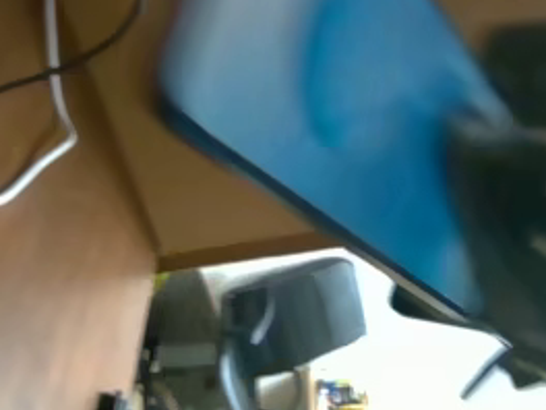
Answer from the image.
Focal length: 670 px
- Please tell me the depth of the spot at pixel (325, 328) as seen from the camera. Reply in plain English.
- Its depth is about 115 in.
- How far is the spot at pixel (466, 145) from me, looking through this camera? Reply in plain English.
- I'd say 9 in.
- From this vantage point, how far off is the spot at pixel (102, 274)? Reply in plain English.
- 30 in.
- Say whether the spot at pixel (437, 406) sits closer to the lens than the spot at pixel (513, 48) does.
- No.
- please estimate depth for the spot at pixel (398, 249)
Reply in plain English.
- That's 8 in.
